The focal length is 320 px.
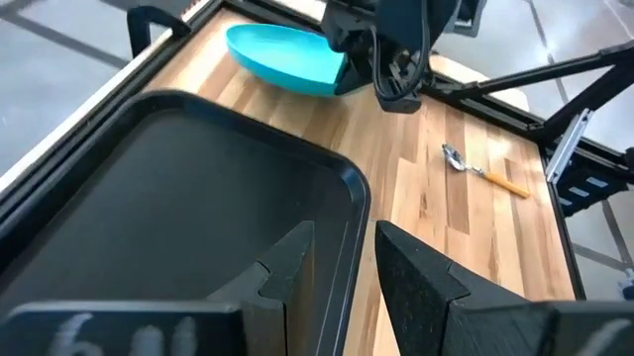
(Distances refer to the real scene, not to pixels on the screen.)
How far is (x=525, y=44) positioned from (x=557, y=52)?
16.73 inches

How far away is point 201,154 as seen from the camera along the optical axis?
43.5 cm

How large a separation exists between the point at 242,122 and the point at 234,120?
1.2 centimetres

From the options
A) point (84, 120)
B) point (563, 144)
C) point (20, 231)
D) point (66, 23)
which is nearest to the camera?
point (20, 231)

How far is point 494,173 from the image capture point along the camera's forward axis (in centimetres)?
60.6

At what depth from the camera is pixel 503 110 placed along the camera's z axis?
712 millimetres

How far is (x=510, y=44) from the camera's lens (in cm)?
315.8

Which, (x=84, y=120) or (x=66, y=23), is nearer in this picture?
(x=84, y=120)

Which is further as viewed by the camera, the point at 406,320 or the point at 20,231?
the point at 20,231

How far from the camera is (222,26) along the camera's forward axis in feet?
1.98

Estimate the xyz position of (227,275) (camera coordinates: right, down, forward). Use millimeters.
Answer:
(-103, 106, 359)

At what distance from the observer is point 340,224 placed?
44.0 cm

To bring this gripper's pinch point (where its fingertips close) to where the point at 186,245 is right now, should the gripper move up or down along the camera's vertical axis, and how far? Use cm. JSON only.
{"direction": "down", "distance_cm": 5.5}

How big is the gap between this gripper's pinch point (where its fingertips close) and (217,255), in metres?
0.29

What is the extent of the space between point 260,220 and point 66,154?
0.23 metres

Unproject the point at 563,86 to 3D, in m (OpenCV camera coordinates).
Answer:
(2.256, -0.872, 2.932)

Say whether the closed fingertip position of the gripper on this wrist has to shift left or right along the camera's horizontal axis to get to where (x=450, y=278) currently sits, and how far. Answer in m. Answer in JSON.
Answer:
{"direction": "right", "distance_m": 0.017}

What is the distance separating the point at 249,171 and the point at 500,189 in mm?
454

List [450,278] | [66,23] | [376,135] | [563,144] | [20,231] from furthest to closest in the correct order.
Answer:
[66,23], [563,144], [376,135], [20,231], [450,278]

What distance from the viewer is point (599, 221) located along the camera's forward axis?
82.54 inches

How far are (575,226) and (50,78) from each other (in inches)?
116.32

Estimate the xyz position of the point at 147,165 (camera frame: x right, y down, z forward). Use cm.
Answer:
(-21.7, -1.9, 40.2)

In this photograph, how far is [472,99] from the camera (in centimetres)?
69.4

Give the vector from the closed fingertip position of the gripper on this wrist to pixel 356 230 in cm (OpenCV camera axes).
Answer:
(3.9, 4.8, 31.8)

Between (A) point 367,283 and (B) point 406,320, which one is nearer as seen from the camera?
(B) point 406,320

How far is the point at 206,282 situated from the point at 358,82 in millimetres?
306

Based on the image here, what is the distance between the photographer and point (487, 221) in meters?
0.53
